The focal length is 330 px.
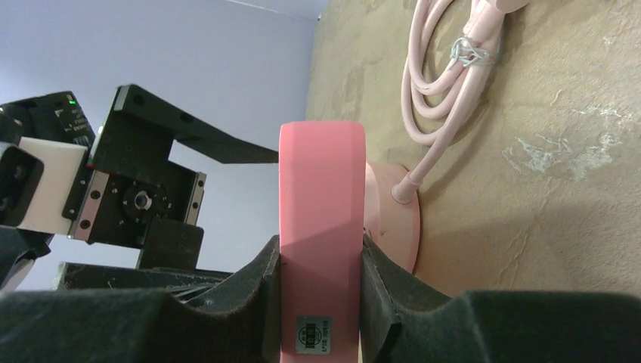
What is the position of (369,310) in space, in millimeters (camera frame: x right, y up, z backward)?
(13, -39, -102)

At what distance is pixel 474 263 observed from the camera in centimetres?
15.5

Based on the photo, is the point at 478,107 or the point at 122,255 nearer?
the point at 478,107

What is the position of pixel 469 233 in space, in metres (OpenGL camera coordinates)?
(0.071, -0.023, -0.161)

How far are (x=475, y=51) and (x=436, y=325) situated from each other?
0.141 metres

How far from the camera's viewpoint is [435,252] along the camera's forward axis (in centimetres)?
18.7

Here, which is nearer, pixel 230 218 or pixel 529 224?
pixel 529 224

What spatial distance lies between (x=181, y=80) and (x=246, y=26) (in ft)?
0.630

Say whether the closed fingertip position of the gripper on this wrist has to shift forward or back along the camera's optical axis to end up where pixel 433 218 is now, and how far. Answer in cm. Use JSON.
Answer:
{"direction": "forward", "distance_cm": 4.5}

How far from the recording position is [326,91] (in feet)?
1.740

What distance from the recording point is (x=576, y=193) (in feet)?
0.363

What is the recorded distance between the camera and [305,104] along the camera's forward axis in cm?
76.6

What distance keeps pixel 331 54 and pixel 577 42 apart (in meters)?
0.450

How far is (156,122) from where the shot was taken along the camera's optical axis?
0.230 meters

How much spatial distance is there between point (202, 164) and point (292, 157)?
652 millimetres

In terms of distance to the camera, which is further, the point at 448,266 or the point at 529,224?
the point at 448,266

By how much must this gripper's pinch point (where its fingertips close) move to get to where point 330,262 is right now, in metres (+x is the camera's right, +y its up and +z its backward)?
(0.003, -0.001, 0.033)

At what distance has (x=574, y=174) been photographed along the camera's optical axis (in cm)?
11.2

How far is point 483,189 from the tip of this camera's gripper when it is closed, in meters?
0.081

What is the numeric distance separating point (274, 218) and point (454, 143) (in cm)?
59.7

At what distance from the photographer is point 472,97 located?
155 millimetres

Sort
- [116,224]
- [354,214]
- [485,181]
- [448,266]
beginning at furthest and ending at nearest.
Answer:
1. [116,224]
2. [448,266]
3. [485,181]
4. [354,214]

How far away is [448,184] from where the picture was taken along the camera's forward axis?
18.3 centimetres

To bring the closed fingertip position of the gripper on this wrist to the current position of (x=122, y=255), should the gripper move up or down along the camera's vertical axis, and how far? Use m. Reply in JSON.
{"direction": "down", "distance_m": 0.116}

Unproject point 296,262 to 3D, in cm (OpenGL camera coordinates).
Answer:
(-1.1, -2.7, -11.6)

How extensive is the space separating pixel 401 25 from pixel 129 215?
0.857 feet

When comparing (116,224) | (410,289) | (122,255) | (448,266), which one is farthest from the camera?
(122,255)
